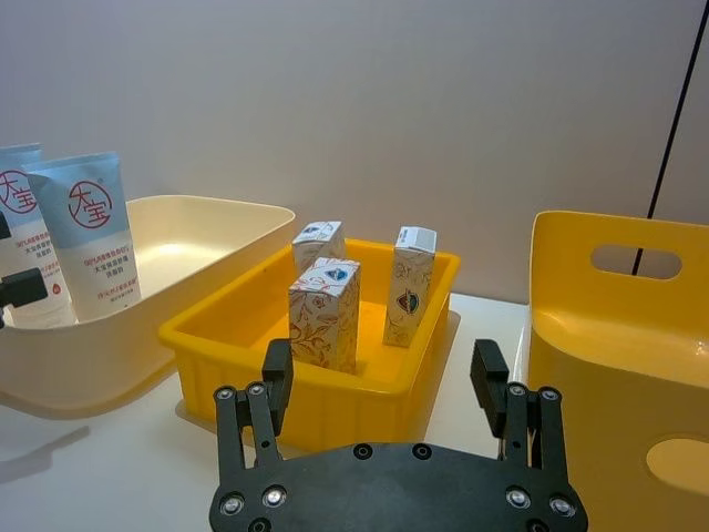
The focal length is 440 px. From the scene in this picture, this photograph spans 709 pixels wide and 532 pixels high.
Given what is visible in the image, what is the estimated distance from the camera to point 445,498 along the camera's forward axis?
0.106m

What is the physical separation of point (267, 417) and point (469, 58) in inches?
16.55

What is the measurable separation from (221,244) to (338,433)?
16.44 inches

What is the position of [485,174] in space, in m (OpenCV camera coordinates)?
(0.141, -0.100, 0.474)

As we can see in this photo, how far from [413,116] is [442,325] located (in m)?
0.232

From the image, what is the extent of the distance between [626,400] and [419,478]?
5.07 inches

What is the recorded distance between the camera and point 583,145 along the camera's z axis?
1.416 ft

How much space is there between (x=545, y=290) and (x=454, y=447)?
0.764 ft

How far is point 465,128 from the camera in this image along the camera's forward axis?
1.523 feet

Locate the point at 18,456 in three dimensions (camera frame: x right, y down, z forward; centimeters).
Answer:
(-22.4, 12.6, 28.6)

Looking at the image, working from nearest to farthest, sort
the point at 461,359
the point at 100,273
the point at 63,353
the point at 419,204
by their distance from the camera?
the point at 63,353 < the point at 100,273 < the point at 461,359 < the point at 419,204

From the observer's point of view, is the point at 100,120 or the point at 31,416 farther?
the point at 100,120

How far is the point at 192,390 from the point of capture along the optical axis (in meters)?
0.311

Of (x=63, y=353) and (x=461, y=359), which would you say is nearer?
(x=63, y=353)

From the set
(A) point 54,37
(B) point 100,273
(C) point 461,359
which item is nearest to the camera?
(B) point 100,273

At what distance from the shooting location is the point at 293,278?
0.466 meters

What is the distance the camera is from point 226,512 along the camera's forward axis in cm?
10.5

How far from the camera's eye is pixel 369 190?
0.529m

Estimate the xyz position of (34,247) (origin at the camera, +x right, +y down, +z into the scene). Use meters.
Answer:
(-0.292, -0.017, 0.391)

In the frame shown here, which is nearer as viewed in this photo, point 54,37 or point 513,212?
point 513,212

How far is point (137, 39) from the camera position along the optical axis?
0.568 m

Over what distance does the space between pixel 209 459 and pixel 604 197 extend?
431mm

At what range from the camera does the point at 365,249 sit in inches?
18.68
